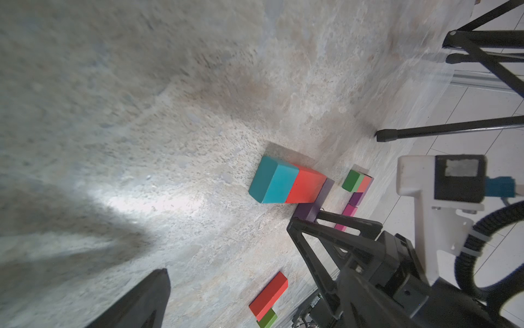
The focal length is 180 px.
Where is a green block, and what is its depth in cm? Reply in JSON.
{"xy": [353, 180], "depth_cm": 27.3}
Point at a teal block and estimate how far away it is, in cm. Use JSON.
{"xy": [275, 175], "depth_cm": 12.3}
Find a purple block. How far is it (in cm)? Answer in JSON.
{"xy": [306, 211], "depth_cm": 19.3}
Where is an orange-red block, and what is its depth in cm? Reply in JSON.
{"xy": [268, 296], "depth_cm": 23.8}
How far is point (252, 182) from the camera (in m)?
0.132
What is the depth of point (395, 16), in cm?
16.9
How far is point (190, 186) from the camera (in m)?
0.099
